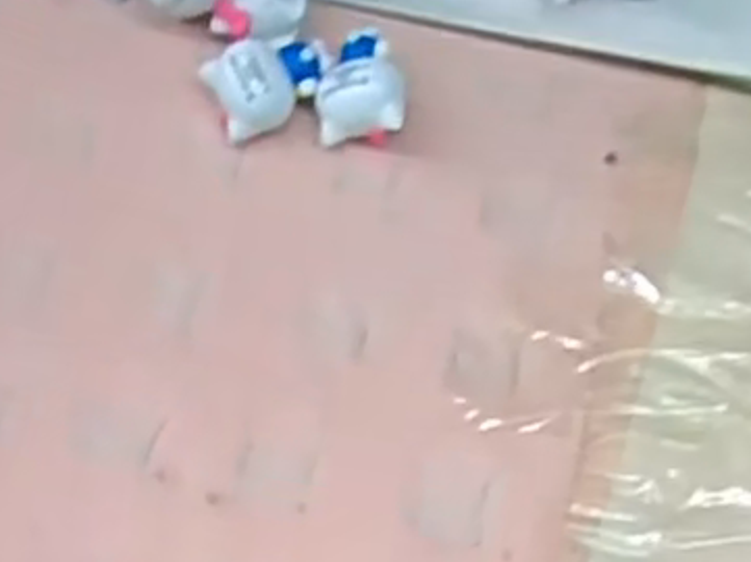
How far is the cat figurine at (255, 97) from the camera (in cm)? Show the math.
Edge pixels: (218, 105), (328, 54)
Physical size ≈ 3.5 cm
Size in pixels = √((328 − 218)² + (105 − 54)²) = 121 px
Focal length ≈ 1330 px
Depth = focal length × physical size ÷ size in pixels = 1330 × 3.5 ÷ 121 = 38.5 cm
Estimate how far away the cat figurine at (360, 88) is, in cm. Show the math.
Edge pixels: (370, 28), (370, 142)
Physical size ≈ 3.2 cm
Size in pixels = 142 − 28 = 114 px
Depth = focal length × physical size ÷ size in pixels = 1330 × 3.2 ÷ 114 = 37.3 cm
